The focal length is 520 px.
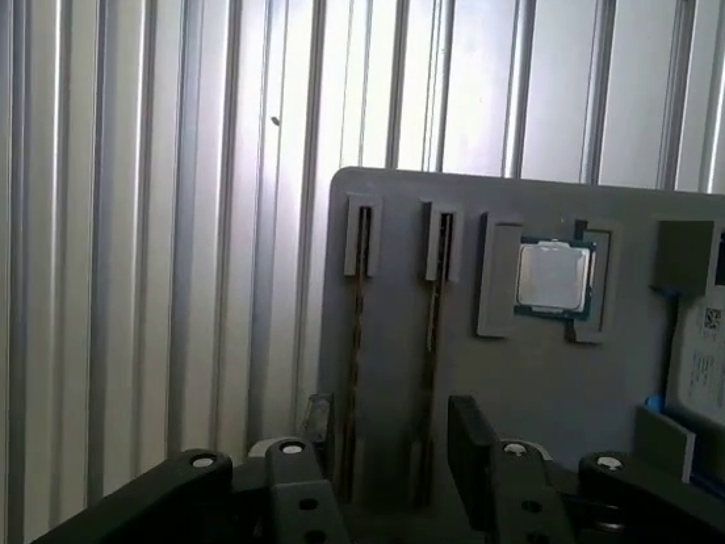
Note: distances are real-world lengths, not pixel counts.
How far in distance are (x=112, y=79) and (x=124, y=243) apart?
0.258 feet

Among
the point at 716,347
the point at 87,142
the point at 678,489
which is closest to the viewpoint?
the point at 678,489

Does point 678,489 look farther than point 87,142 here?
No

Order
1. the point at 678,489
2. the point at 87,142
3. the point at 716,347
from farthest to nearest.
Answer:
the point at 87,142, the point at 716,347, the point at 678,489

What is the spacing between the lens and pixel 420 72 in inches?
9.82

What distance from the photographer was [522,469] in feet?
0.337

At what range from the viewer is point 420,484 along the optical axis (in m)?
0.244

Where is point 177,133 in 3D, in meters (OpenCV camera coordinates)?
(-0.089, -0.067, 0.248)

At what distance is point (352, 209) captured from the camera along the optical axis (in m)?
0.229

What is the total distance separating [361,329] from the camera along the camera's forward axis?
250 mm

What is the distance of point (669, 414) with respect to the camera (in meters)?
0.251

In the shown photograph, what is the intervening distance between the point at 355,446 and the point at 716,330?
17.0 centimetres

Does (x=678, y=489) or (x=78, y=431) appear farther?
(x=78, y=431)

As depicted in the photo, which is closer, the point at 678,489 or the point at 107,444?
the point at 678,489

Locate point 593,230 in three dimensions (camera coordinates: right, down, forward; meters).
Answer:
(0.107, -0.019, 0.242)

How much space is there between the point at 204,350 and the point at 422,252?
4.66 inches

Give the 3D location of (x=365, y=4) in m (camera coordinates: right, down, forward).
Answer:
(0.002, -0.128, 0.246)

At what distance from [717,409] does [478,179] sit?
14.3 cm

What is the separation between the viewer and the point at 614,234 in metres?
0.242

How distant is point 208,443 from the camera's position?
26.3cm

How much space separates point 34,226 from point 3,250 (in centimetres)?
2.0

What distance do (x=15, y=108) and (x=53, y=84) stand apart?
2.2cm

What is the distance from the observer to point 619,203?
251mm
